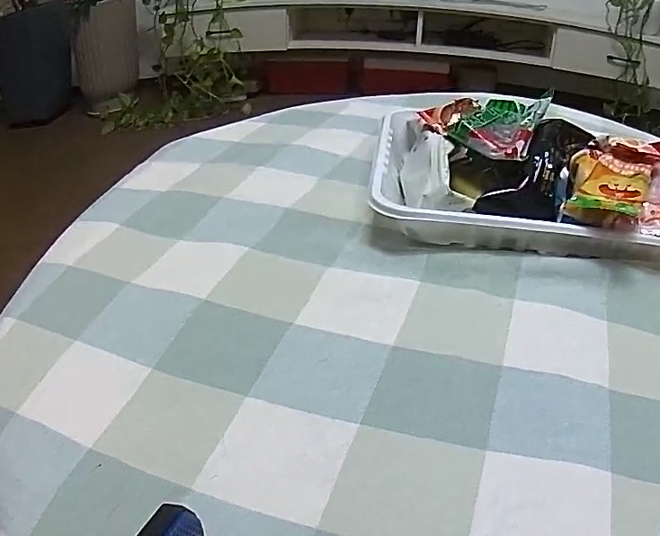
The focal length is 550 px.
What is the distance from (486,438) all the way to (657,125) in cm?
226.7

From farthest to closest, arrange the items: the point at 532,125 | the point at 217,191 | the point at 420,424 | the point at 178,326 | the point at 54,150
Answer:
the point at 54,150 > the point at 217,191 > the point at 532,125 > the point at 178,326 > the point at 420,424

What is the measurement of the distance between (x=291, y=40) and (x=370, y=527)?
2155 millimetres

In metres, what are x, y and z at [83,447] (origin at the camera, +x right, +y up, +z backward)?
(-0.113, -0.074, -0.220)

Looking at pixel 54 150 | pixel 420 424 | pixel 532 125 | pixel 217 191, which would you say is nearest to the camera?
pixel 420 424

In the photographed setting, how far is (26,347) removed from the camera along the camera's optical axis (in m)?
0.28

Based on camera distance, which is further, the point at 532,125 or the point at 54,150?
the point at 54,150

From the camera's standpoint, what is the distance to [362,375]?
0.813 feet

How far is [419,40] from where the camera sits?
2052mm

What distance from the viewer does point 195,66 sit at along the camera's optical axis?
6.952 ft

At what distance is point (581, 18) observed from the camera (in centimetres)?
186.6

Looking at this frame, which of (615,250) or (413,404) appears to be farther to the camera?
(615,250)

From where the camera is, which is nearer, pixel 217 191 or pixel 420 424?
pixel 420 424

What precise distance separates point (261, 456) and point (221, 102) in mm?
2082

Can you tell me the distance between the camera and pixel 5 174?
188.4 cm

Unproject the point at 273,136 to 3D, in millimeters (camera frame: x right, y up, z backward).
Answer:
(-54, 122, -504)

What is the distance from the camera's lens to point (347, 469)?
205mm

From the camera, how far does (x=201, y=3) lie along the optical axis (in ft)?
6.69

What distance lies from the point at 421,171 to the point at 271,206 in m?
0.11

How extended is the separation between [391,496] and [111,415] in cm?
13.3

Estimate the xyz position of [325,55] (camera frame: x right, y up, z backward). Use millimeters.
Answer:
(-44, 877, -2172)

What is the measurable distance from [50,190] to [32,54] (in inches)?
33.40

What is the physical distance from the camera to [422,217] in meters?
0.32
